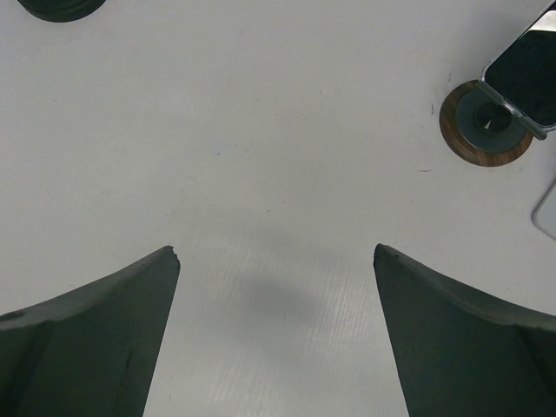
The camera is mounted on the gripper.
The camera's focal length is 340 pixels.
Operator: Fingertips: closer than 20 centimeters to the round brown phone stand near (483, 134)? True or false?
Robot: False.
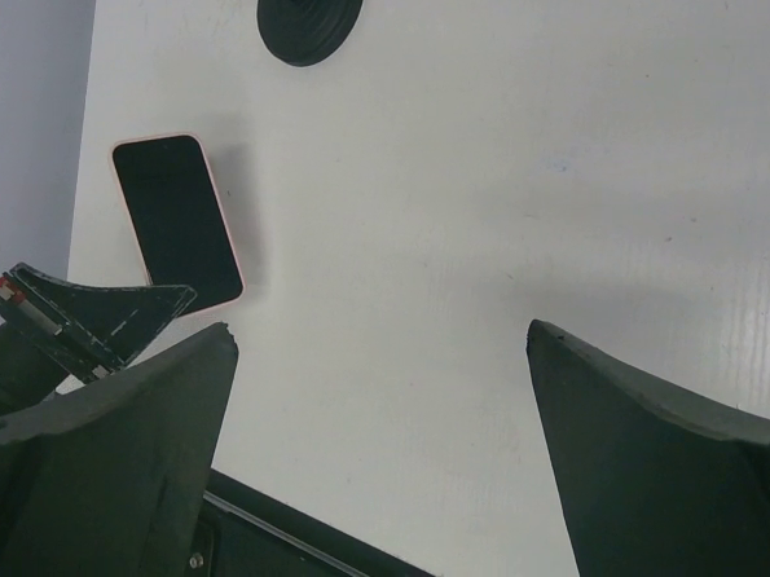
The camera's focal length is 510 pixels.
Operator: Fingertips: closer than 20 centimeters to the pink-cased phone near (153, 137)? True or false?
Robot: False.
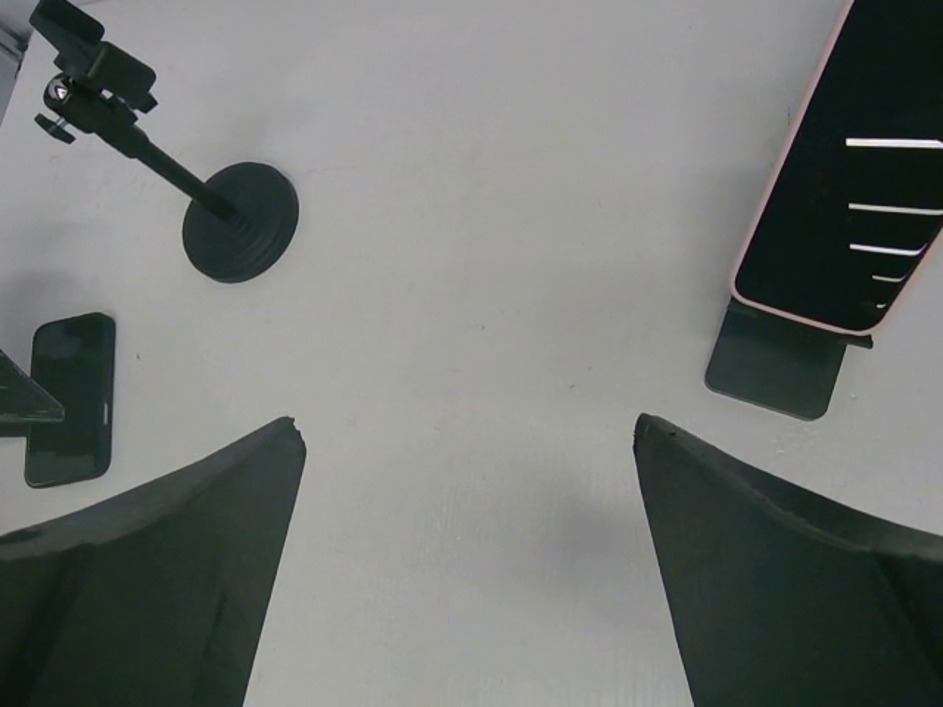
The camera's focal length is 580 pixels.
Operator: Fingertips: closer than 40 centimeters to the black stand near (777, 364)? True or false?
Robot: True.
